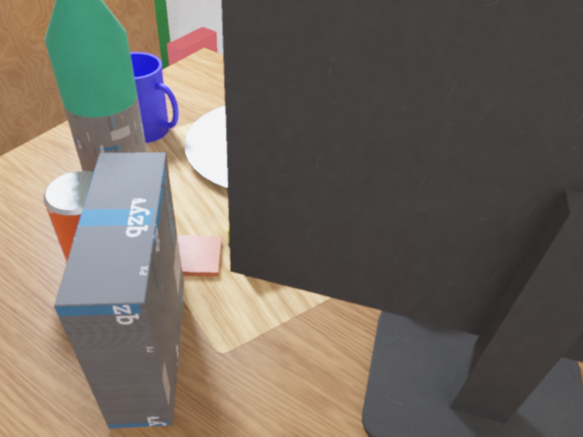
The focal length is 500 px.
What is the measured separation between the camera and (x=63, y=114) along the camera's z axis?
1004 mm

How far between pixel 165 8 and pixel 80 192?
229.8 centimetres

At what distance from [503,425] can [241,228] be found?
1.061 ft

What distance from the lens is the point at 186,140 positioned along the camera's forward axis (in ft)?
2.598

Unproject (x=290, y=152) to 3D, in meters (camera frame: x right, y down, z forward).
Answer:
(-0.001, -0.050, 0.379)

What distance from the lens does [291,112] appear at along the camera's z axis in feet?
1.164

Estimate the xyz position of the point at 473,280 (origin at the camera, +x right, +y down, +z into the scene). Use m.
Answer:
(0.150, 0.051, 0.419)

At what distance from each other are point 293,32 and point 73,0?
31.8 centimetres

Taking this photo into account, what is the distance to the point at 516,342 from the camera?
416 mm

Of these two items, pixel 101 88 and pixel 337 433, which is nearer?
pixel 337 433

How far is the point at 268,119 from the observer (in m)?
0.364

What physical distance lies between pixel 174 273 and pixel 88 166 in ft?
0.725

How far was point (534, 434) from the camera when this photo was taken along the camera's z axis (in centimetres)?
49.5

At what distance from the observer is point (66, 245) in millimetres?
572

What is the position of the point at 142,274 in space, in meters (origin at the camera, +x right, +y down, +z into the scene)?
(-0.109, 0.041, 0.364)

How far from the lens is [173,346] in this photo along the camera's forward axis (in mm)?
501

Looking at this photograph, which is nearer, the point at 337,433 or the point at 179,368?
the point at 337,433

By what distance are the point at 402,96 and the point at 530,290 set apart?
0.174 metres

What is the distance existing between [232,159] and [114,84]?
0.251m

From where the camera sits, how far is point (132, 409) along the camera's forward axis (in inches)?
17.92
